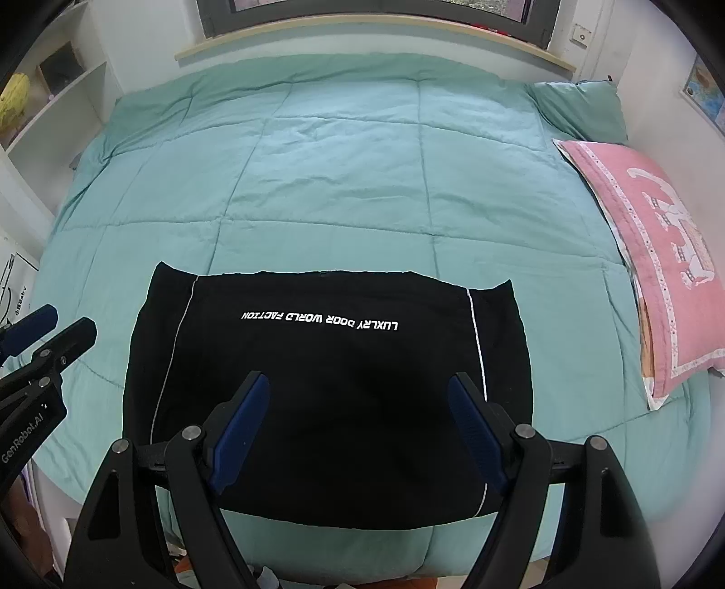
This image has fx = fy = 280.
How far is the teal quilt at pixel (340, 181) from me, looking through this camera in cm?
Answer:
Around 50.0 centimetres.
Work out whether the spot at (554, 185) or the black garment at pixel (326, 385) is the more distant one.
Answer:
The more distant is the spot at (554, 185).
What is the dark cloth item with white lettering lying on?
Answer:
It is lying on a bed covered with a light teal quilt.
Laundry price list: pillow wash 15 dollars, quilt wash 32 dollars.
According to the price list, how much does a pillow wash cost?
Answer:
15 dollars
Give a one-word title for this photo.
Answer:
Bedroom
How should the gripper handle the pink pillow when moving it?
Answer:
Grip it gently by an edge.
